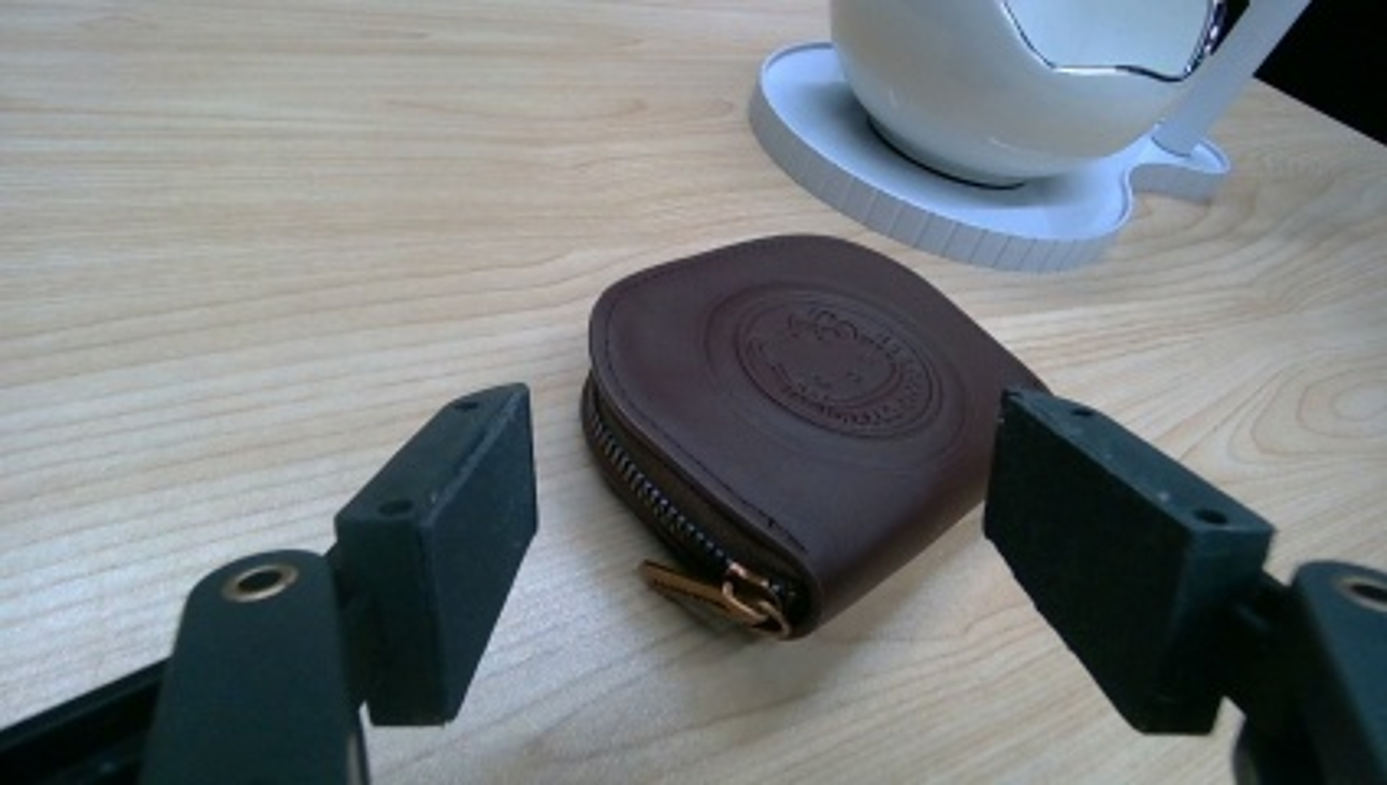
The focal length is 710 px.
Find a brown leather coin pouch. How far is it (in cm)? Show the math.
Pixel: (786, 407)
Edge pixels: (613, 286), (922, 548)
Apparent span = √((922 - 613)² + (548 - 286)²) = 405 px
Actual span ≈ 8.5 cm
Distance from the camera = focal length · actual span / apparent span = 710 · 8.5 / 405 = 14.9 cm
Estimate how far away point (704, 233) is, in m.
0.237
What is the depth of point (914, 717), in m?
0.139
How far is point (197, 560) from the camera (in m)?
0.129
